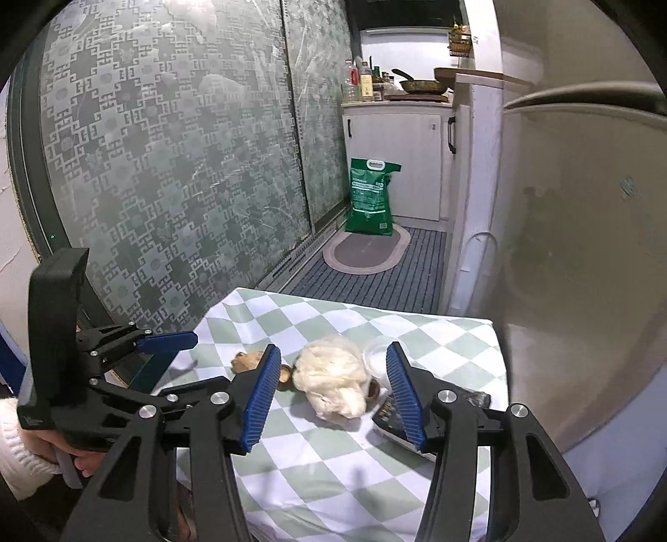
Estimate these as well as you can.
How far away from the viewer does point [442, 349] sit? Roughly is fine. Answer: 22 centimetres
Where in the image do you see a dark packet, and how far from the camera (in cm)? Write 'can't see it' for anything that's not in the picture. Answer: [390, 421], 15 centimetres
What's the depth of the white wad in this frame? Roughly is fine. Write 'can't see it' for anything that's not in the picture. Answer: 18 centimetres
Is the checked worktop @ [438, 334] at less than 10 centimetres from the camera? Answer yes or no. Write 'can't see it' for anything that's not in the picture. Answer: No
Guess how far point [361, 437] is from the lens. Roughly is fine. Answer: 16 centimetres
